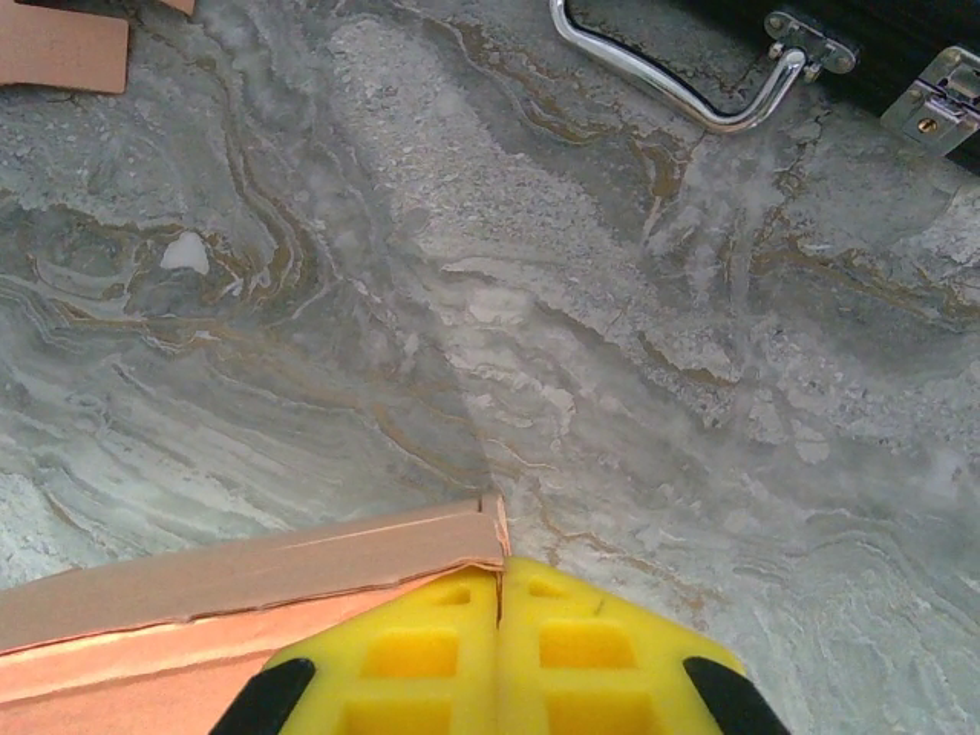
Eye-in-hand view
fingertips to the metal handle along approach axis	19.8 centimeters
wrist-cam TCP alignment to the metal handle	right by 6.0 centimeters and up by 7.9 centimeters
